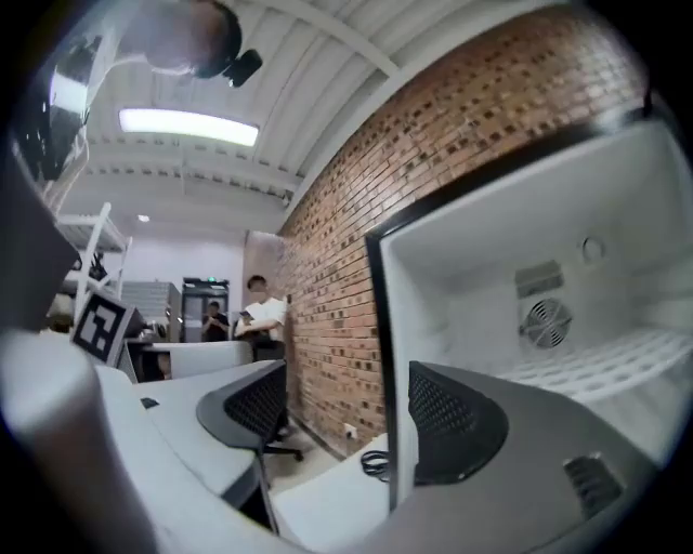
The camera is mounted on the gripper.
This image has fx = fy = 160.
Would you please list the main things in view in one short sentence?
There are people, a brick wall, a ceiling light, white tables, a black-and-white marker, a coiled black cable and a white compartment with a round fan.
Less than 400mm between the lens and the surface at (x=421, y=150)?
no
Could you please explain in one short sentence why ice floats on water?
Ice floats because it is less dense than liquid water.
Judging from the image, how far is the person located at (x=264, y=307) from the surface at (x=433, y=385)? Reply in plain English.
The segment joining the person located at (x=264, y=307) and the surface at (x=433, y=385) has a length of 1630mm.
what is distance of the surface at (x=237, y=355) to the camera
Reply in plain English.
The camera sees the surface at (x=237, y=355) at a depth of 183mm.
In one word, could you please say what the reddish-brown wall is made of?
Brick
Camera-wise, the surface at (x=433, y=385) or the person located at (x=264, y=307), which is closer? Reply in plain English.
When the surface at (x=433, y=385) and the person located at (x=264, y=307) are compared by distance to the camera, the closer is the surface at (x=433, y=385).
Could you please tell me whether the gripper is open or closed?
It is open.
